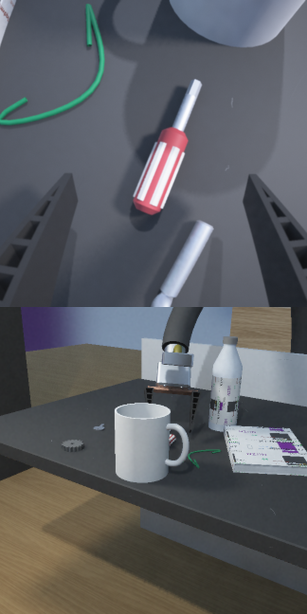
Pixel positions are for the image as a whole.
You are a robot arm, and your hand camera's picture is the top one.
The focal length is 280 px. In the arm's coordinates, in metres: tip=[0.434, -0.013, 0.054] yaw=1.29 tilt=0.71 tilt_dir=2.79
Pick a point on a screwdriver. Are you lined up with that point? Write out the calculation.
Screwdriver: pixel (165, 159)
Going straight down, the gripper lands at: (159, 189)
Offset right in the image ~ 0.003 m
Offset up in the image ~ 0.015 m
Image right, in the arm's axes = (cos(yaw), sin(yaw)) = (cos(1.29), sin(1.29)) = (0.277, 0.961)
Image up, in the arm's axes = (-sin(yaw), cos(yaw)) = (-0.961, 0.277)
Move = offset right * image right + offset up * image up = 0.003 * (0.277, 0.961) + 0.015 * (-0.961, 0.277) = (-0.014, 0.007) m
Target = tip + move = (0.434, -0.013) + (-0.014, 0.007) = (0.420, -0.006) m
Length of the move = sqrt((-0.014)**2 + 0.007**2) = 0.016 m
Lined up (within 0.02 m)? 0.016 < 0.02, so yes
